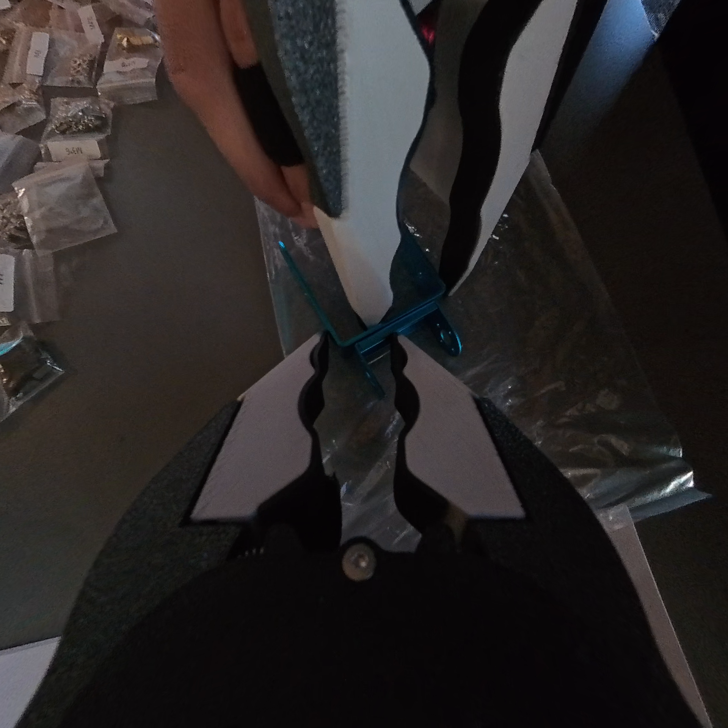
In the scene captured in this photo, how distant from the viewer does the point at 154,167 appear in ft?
0.608

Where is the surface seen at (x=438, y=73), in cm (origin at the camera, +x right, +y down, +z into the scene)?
(2.5, -9.9, 10.4)

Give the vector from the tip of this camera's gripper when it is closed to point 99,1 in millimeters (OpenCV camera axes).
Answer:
(-186, -241, 62)

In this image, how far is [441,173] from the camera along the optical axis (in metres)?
0.125

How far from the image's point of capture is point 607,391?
15.0 cm

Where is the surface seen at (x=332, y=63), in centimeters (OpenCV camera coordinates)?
(-0.6, -5.9, 6.0)

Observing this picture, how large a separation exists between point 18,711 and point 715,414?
1.079 ft

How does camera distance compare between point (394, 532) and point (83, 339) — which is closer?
point (394, 532)

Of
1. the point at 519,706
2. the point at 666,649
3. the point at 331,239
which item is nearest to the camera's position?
the point at 519,706

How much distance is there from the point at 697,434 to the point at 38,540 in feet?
1.011

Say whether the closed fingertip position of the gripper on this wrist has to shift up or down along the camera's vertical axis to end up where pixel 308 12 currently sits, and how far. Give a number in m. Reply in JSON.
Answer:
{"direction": "up", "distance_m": 0.048}

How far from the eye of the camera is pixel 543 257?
16.8 cm

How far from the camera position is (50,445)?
14.7cm

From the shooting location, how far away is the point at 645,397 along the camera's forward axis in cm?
14.9

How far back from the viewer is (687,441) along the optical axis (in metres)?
0.144

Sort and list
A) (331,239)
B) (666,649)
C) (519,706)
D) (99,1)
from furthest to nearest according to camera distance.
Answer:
(99,1)
(666,649)
(331,239)
(519,706)

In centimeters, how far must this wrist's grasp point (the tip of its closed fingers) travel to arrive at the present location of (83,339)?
14.7

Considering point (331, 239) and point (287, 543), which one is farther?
point (331, 239)

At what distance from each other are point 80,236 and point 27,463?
4.82 inches

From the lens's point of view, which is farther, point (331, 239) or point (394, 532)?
point (394, 532)

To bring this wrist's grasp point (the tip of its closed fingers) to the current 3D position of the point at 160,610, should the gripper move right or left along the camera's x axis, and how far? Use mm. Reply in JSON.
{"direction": "left", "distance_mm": 30}

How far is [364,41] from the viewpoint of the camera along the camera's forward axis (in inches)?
2.39

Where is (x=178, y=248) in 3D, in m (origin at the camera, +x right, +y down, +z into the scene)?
(-0.104, -0.065, 0.172)

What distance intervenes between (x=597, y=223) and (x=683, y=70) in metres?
0.121

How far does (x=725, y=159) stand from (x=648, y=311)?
9.9cm

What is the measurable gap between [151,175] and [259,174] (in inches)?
5.67

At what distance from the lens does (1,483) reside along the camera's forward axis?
143mm
